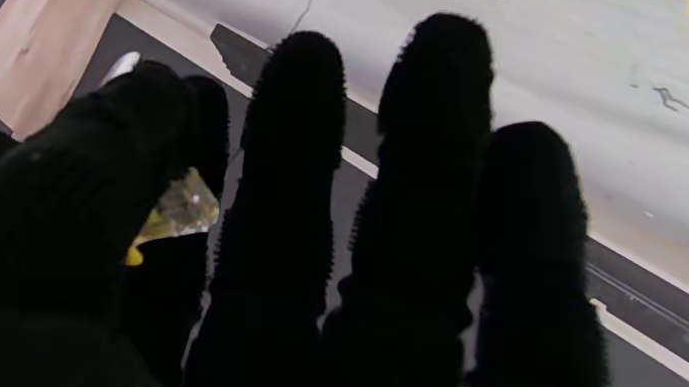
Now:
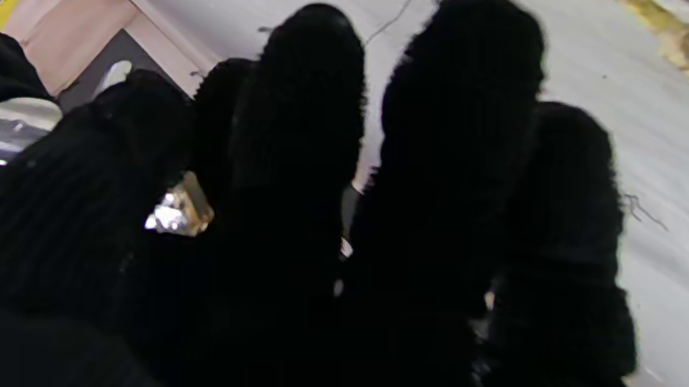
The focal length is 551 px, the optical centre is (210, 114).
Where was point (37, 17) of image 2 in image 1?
[29, 23]
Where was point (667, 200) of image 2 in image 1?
out of view
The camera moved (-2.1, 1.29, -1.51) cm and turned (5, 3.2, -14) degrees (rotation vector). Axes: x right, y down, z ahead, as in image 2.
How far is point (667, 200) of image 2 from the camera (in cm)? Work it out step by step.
In image 1: out of view, so can't triangulate
Depth by eye ≈ 18.8 cm
